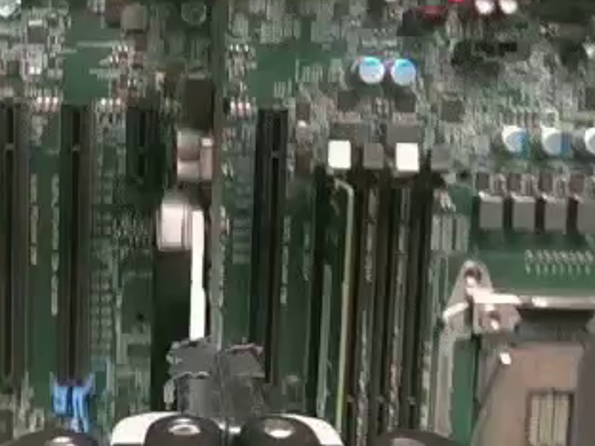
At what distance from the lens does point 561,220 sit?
25.4 cm

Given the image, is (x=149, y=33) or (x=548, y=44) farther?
(x=548, y=44)

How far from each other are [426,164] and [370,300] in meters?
0.047

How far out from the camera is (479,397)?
263 millimetres

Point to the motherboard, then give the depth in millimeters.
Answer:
(79, 67), 226 millimeters

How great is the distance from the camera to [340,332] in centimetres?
25.0

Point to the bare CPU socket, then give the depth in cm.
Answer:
(553,370), 26.6 cm

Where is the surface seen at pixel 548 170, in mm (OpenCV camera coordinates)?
(79, -17, 256)

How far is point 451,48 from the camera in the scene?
245 mm

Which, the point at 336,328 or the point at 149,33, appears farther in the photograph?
the point at 336,328

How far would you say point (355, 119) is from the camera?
24.3 centimetres

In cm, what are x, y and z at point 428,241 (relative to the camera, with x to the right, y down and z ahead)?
(4.1, 0.5, 25.1)

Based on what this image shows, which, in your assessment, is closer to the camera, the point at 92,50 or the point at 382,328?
the point at 92,50

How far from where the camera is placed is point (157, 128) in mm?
230

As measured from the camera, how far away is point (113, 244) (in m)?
0.237

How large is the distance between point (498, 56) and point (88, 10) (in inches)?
5.01

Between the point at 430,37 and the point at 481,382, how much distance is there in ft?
0.372

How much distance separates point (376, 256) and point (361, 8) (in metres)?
0.079

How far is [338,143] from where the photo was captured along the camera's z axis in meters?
0.226
